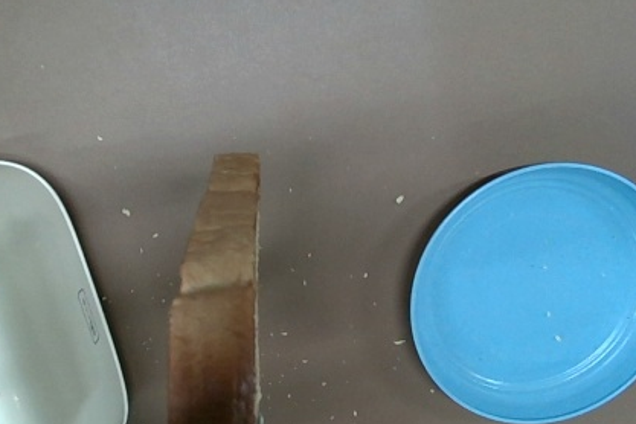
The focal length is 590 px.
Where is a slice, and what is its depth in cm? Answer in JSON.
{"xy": [214, 334], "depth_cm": 12.8}
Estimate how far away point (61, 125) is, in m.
0.409
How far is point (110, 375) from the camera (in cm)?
41.1
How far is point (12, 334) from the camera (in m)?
0.288
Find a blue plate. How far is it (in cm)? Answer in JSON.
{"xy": [546, 292], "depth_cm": 44.1}
